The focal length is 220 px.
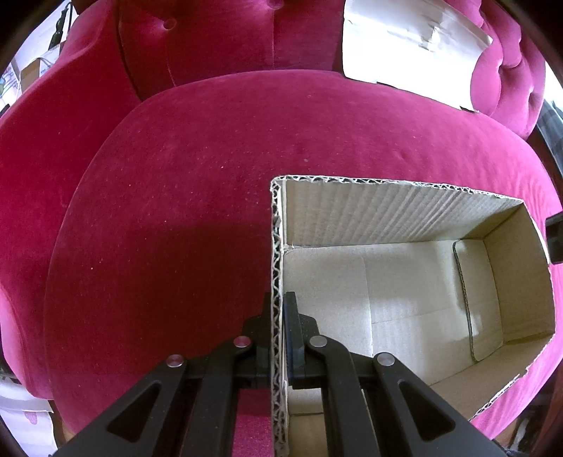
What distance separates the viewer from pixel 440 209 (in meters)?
0.12

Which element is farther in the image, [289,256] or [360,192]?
[289,256]

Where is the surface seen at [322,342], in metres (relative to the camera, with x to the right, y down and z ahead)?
(0.016, 0.042, 0.075)

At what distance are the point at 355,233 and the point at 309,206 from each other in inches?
1.76

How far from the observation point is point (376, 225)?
139 mm

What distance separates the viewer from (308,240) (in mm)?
155

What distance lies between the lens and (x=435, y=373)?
11.7 cm

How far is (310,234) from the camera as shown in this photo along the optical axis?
0.491ft

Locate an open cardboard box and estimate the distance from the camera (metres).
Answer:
(405, 211), 0.127 metres

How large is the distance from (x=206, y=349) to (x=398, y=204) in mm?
176

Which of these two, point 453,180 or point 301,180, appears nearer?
point 301,180

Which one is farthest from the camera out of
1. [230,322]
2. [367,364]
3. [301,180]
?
[230,322]

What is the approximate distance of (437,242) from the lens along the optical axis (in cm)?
15.4

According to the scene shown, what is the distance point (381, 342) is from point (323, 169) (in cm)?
16.4

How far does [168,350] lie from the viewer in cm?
14.7

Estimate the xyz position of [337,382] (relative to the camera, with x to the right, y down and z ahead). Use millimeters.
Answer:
(18, 47, 55)

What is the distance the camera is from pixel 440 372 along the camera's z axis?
11.7 cm

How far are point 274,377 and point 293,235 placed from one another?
0.328 feet
